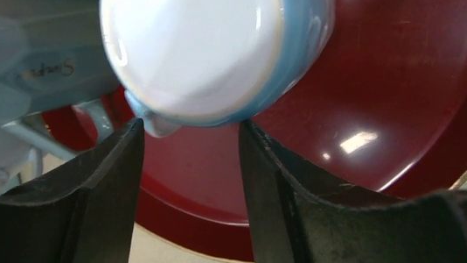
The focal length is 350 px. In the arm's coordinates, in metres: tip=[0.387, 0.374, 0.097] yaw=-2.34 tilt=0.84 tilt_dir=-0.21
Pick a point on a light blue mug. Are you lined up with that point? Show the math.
Light blue mug: at (217, 1)
Spot straight below the gripper: (252, 95)
Offset right in the picture ≈ 0.029 m (as if seen from straight overhead; perspective puts the point's pixel left of the landing spot)
Offset up in the picture ≈ 0.050 m
Picture right, in the arm's axes = (cos(yaw), sin(yaw)) = (cos(-2.34), sin(-2.34)) = (-0.696, -0.718)
Picture up, in the arm's axes = (-sin(yaw), cos(yaw)) = (0.718, -0.696)
Move = offset right × picture right + offset up × picture up = 0.029 × (-0.696, -0.718) + 0.050 × (0.718, -0.696) = (0.016, -0.056) m
New position = tip + move = (0.387, 0.374) + (0.016, -0.056) = (0.403, 0.318) m
Distance to move = √(0.016² + (-0.056)²) = 0.058 m
Lined up (within 0.02 m)? 0.058 ≥ 0.02, so no
